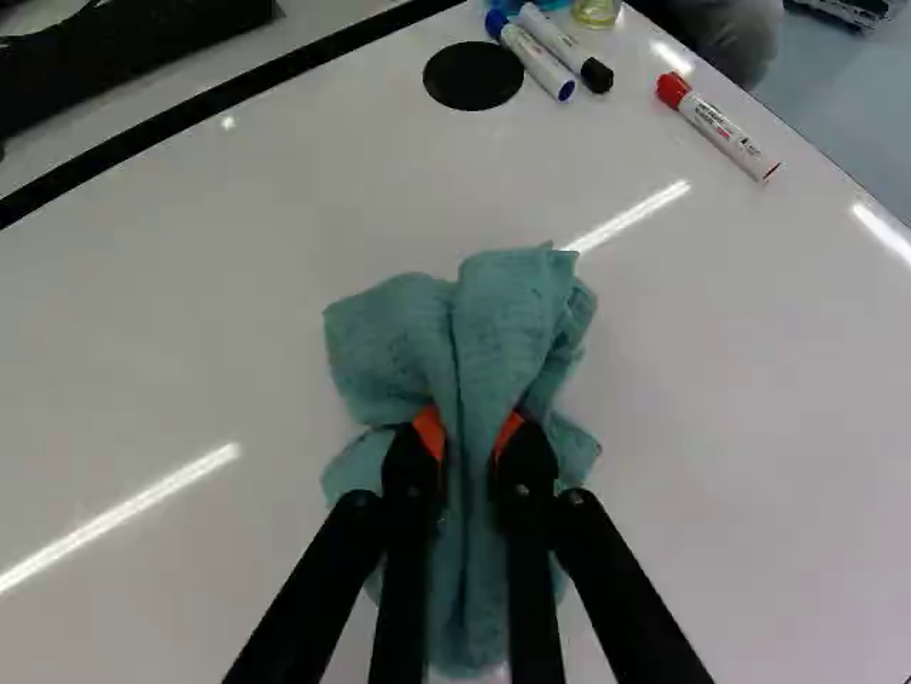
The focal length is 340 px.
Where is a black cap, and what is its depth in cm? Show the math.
Position in the image: (595, 74)
Edges: (584, 63), (610, 89)
Size in the image = √((610 - 584)² + (89 - 63)²) = 37 px
Real size ≈ 3.2 cm
Distance from the camera = focal length × real size / size in the image = 340 × 3.2 / 37 = 29.4 cm
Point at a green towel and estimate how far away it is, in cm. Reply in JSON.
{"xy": [481, 345], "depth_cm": 13.0}
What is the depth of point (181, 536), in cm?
19.2
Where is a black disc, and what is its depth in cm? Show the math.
Position in the image: (470, 77)
Edges: (423, 76), (523, 76)
Size in the image = 523 - 423 = 100 px
Real size ≈ 8.9 cm
Distance from the camera = focal length × real size / size in the image = 340 × 8.9 / 100 = 30.3 cm
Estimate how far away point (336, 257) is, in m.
0.250
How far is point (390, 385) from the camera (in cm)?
15.2
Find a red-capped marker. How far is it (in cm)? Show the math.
Position in the image: (675, 91)
Edges: (659, 77), (771, 175)
Size in the image = √((771 - 659)² + (175 - 77)²) = 149 px
Real size ≈ 12.3 cm
Distance from the camera = focal length × real size / size in the image = 340 × 12.3 / 149 = 28.1 cm
